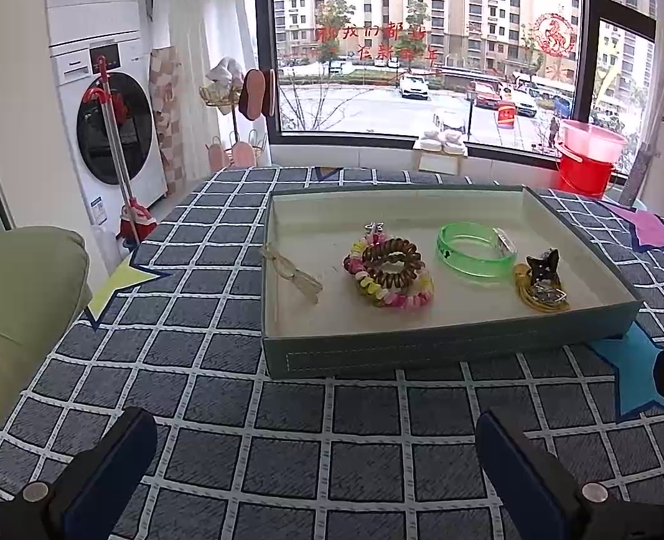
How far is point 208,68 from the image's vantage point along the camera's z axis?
1696 millimetres

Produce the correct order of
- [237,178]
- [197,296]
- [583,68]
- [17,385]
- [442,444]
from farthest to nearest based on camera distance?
[583,68]
[237,178]
[17,385]
[197,296]
[442,444]

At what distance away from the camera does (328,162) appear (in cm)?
211.5

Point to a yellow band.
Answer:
(541, 282)

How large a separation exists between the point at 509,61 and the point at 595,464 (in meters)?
2.12

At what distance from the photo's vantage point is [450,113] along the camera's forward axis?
1923 millimetres

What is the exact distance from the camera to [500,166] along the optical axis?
76.47 inches

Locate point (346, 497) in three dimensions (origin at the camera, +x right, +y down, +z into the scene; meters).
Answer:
(0.008, 0.109, 0.161)

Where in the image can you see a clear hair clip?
(295, 272)

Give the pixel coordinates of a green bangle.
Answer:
(476, 252)

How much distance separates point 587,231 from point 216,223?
0.43 meters

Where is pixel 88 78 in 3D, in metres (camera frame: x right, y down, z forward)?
(-0.918, -0.759, 1.124)

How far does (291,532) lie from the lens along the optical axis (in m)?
0.14

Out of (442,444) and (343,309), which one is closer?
(442,444)

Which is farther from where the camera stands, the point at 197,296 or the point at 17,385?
the point at 17,385

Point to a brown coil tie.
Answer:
(388, 272)

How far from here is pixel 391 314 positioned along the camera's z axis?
0.27 m

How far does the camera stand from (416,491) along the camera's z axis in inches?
6.42

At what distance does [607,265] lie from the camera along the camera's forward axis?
0.28 meters

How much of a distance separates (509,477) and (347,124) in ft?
7.11

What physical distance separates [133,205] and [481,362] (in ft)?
4.28

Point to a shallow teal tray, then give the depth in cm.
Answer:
(442, 356), 22.6 cm
